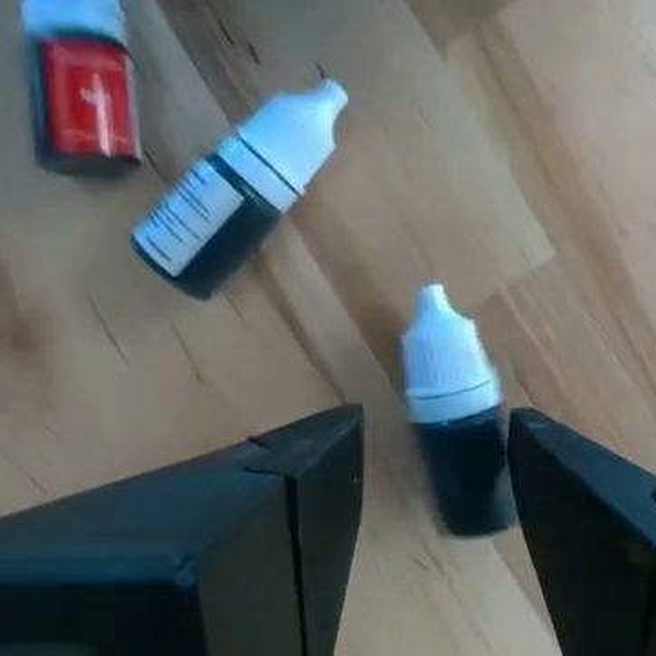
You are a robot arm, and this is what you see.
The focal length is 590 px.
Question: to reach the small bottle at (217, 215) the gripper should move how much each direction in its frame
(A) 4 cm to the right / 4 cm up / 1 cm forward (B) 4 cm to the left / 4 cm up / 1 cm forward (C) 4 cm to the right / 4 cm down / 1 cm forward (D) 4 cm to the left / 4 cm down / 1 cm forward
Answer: B

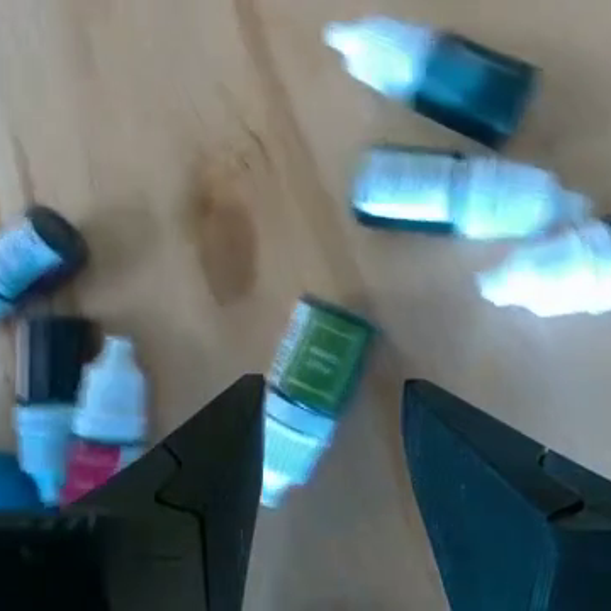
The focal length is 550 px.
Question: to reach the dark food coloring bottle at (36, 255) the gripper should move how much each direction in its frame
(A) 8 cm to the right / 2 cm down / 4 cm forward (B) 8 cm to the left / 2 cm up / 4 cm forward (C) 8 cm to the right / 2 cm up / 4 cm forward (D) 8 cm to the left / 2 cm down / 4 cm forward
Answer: B

